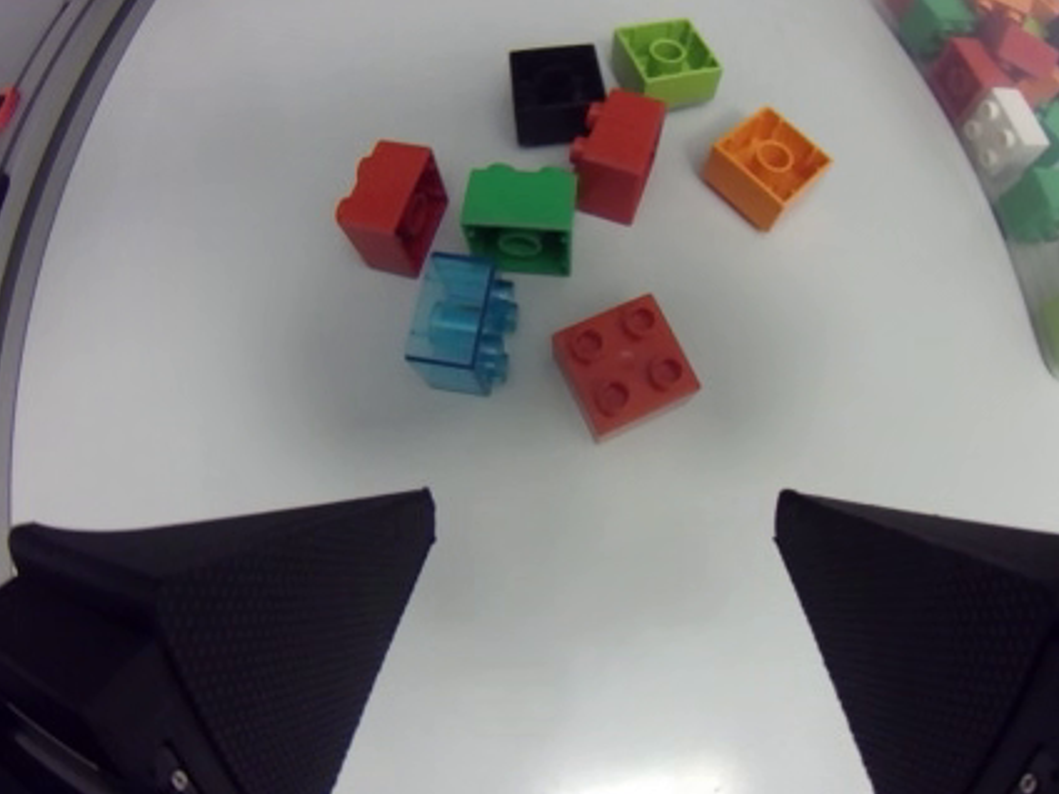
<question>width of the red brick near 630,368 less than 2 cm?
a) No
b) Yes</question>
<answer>a</answer>
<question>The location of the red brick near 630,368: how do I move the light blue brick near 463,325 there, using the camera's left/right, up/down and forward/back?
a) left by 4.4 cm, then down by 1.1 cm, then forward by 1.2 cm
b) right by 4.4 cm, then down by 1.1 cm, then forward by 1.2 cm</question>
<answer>b</answer>
